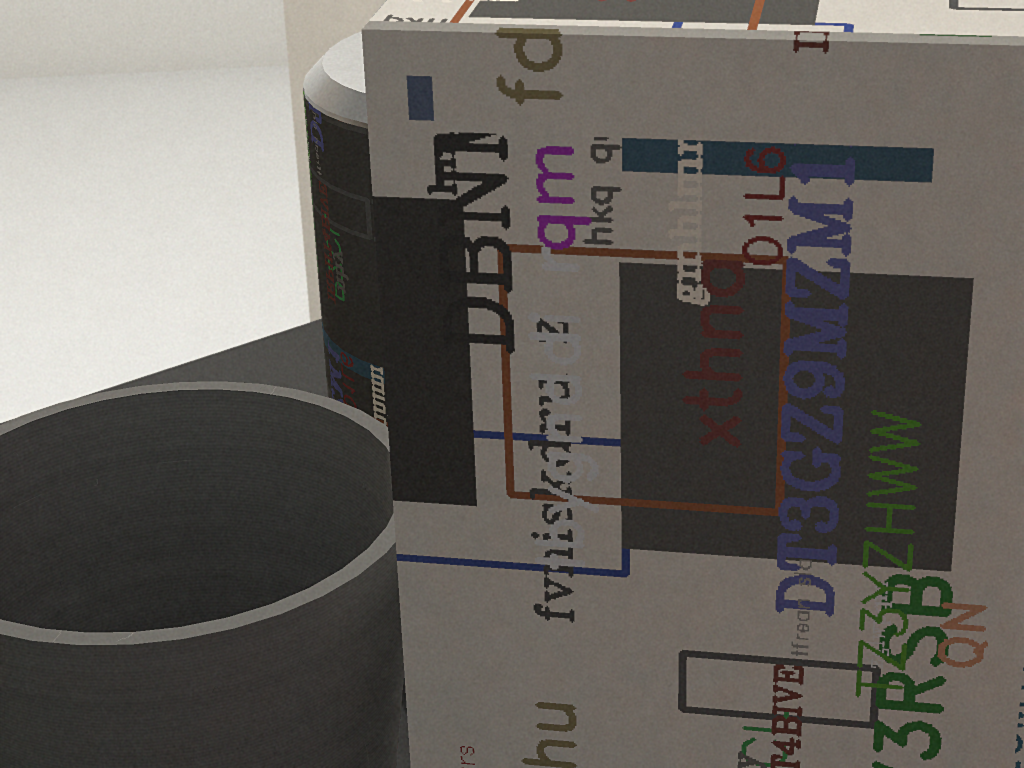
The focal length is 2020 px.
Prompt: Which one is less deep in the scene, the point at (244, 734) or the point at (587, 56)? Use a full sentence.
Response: Of the two, the point at (244, 734) and the point at (587, 56), the one nearest the camera is the point at (587, 56).

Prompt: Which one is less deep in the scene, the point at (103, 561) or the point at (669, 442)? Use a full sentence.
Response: Of the two, the point at (103, 561) and the point at (669, 442), the one nearest the camera is the point at (669, 442).

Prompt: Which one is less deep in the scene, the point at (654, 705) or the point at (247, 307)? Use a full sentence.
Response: Of the two, the point at (654, 705) and the point at (247, 307), the one nearest the camera is the point at (654, 705).

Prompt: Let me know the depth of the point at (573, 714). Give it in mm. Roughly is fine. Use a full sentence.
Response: Measured from the camera, the point at (573, 714) is 273 mm away.

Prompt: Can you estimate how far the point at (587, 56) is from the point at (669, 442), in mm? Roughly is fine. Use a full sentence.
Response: As the crow flies, the point at (669, 442) to the point at (587, 56) is 50 mm.

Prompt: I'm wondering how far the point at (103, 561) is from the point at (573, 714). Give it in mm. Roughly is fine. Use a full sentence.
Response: The distance of the point at (573, 714) from the point at (103, 561) is about 103 mm.

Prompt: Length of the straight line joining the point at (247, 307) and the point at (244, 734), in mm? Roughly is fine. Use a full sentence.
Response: Taking depth into account, the point at (247, 307) and the point at (244, 734) are 2390 mm apart.

